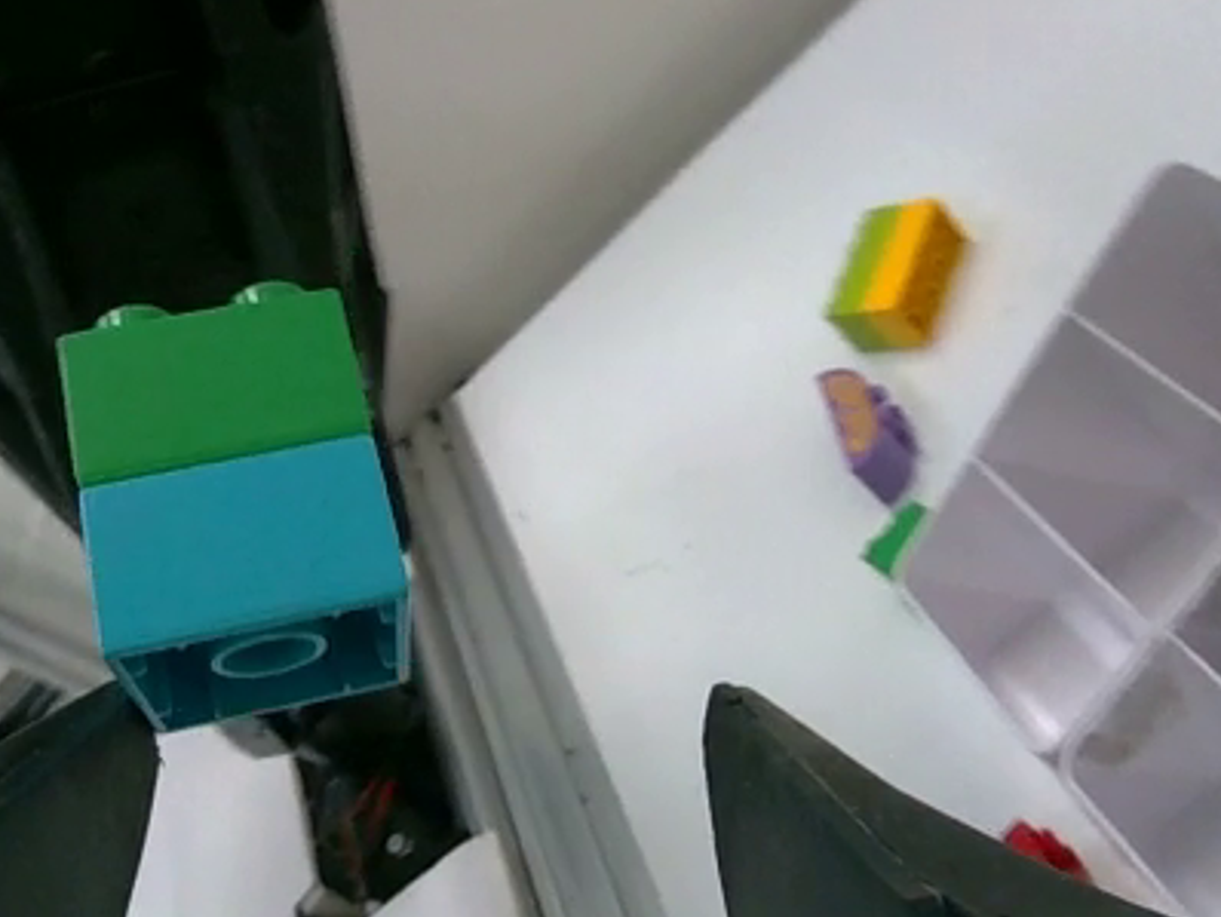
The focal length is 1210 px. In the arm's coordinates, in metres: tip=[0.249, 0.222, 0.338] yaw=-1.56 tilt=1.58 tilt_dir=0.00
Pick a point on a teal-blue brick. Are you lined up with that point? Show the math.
Teal-blue brick: at (243, 578)
Going straight down, the gripper lands at: (427, 707)
Error right in the image ≈ 0.008 m (measured parallel to the ground, though from here the point appears left of the landing spot)
Error up in the image ≈ -0.005 m (measured parallel to the ground, though from here the point appears above the landing spot)
Image right, in the arm's axes = (cos(yaw), sin(yaw)) = (cos(-1.56), sin(-1.56)) = (0.011, -1.000)
Image up, in the arm's axes = (-sin(yaw), cos(yaw)) = (1.000, 0.011)
Move = error right · image right + error up · image up = 0.008 · (0.011, -1.000) + (-0.005) · (1.000, 0.011) = (-0.005, -0.008) m
New position = tip + move = (0.249, 0.222) + (-0.005, -0.008) = (0.244, 0.214) m
Length of the move = √((-0.005)² + (-0.008)²) = 0.009 m
Lined up (within 0.02 m)? 0.009 < 0.02, so yes
